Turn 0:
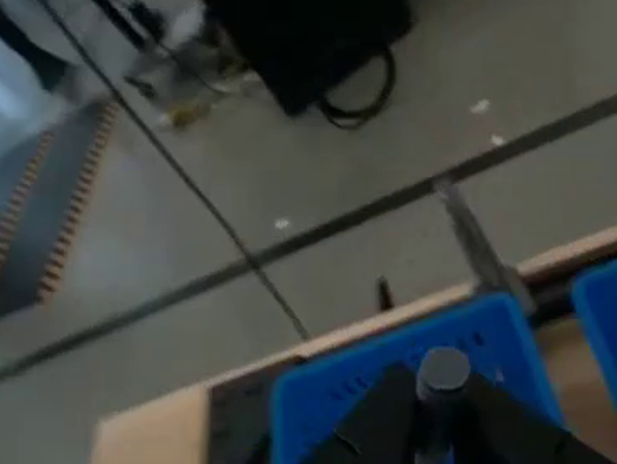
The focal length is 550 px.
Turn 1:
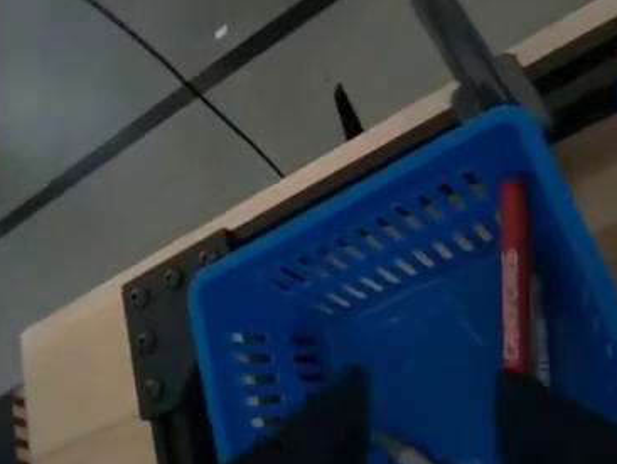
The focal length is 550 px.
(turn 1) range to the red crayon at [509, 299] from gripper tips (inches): 1.7
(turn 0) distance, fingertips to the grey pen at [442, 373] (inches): 0.8
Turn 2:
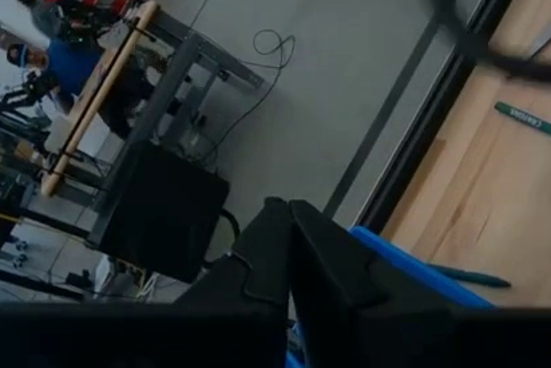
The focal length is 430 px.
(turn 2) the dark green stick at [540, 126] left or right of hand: right
